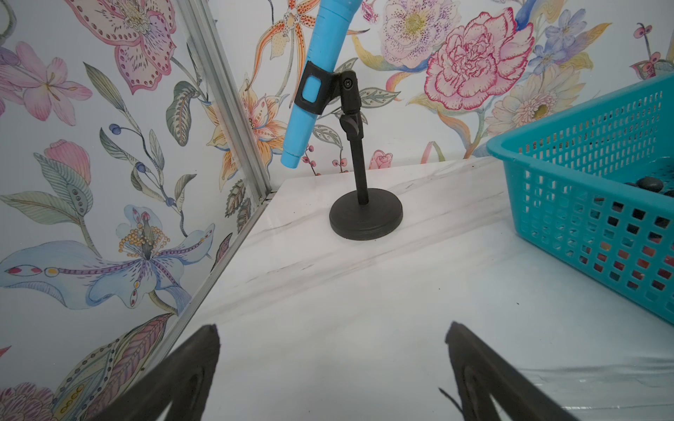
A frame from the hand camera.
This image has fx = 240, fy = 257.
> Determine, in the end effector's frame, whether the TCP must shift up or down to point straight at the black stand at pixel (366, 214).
down
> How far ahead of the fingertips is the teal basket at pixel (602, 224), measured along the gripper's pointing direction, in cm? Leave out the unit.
9.4
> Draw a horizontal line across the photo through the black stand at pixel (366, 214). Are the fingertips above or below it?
below
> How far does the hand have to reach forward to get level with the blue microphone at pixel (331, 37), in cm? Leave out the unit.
22.8
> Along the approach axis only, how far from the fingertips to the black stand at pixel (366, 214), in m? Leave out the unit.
0.231
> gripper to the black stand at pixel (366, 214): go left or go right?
right
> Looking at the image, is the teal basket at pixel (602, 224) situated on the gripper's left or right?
right
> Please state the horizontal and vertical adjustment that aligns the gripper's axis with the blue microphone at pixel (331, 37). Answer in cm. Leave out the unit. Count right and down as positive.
[-0.3, -12.3]
